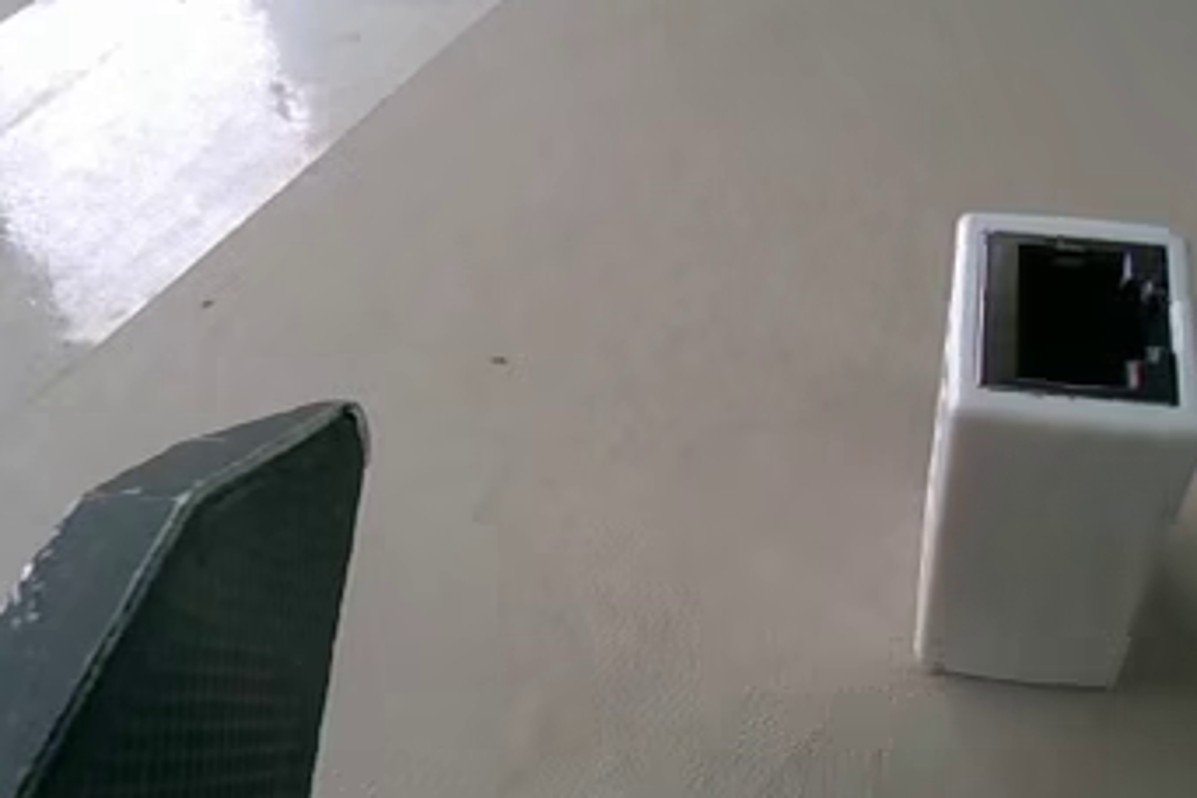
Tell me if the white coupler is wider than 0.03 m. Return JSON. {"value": false}
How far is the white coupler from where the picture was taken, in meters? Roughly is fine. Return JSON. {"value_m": 0.09}
